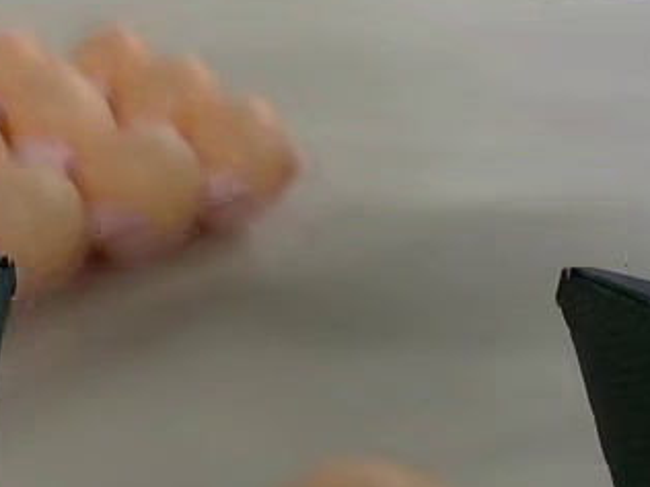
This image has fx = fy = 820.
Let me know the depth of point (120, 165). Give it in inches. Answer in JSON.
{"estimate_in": 10.5}
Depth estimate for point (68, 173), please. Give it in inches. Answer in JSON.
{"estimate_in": 10.2}
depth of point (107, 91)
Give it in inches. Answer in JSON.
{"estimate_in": 12.2}
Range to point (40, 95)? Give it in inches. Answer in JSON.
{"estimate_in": 10.8}
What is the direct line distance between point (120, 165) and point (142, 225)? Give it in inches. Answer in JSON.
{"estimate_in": 0.9}
